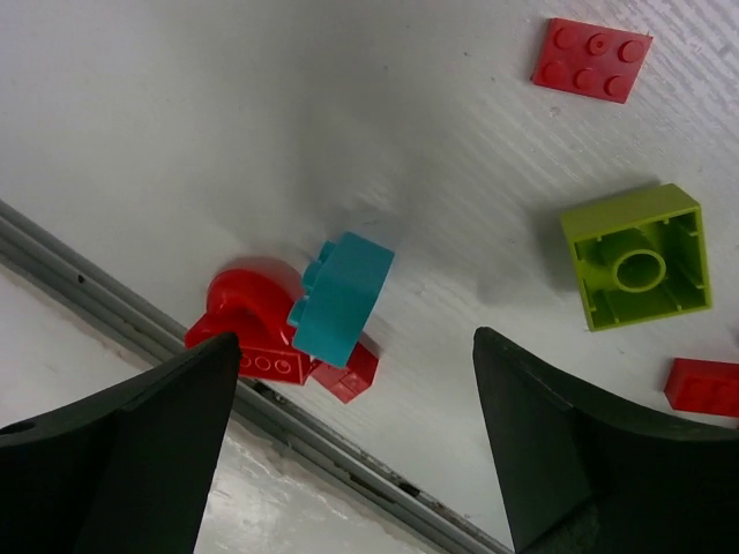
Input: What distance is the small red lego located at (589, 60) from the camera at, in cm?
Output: 11.5 cm
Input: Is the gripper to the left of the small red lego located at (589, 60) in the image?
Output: yes
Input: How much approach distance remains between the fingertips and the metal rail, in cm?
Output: 5.8 cm
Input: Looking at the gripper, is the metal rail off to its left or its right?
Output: left
